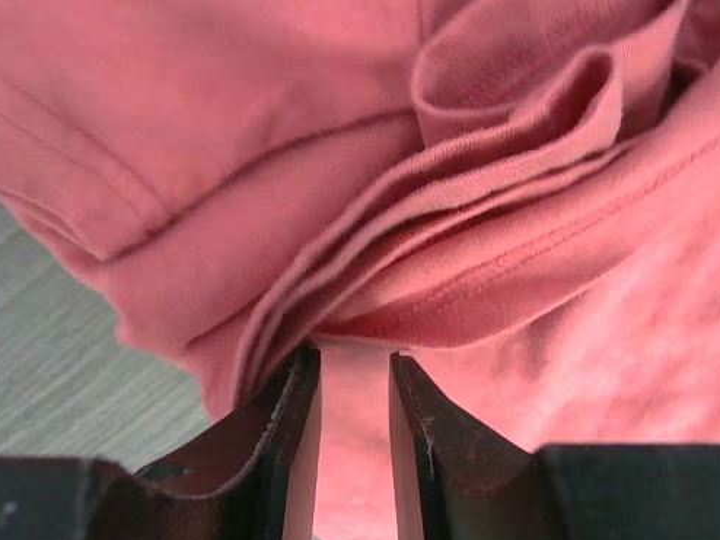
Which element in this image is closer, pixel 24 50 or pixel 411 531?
pixel 411 531

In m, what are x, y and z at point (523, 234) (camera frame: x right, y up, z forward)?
(0.037, 0.008, 0.130)

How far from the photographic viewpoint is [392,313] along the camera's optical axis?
14.3 cm

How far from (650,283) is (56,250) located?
15.8cm

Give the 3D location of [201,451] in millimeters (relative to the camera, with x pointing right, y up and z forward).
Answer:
(-23, -26, 81)

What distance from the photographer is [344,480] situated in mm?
169

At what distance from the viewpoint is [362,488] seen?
0.17 meters

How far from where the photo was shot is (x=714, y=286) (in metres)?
0.16

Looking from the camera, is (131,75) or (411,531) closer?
(411,531)

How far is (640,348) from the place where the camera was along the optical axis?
16.4 cm

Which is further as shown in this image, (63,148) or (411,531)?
(63,148)

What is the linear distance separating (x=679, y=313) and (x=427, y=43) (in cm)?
10.5

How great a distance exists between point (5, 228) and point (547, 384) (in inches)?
5.97

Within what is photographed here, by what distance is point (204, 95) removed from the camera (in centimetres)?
13.3

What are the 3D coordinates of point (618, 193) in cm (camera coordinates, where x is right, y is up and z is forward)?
(5.8, 1.7, 12.8)

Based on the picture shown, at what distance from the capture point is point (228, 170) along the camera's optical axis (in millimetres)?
139

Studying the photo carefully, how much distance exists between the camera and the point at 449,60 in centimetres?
12.7

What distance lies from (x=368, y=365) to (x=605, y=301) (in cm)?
6.8

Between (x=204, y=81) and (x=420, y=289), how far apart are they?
70 millimetres

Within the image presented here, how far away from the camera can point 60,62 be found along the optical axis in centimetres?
12.5

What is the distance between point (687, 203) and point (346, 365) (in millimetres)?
94
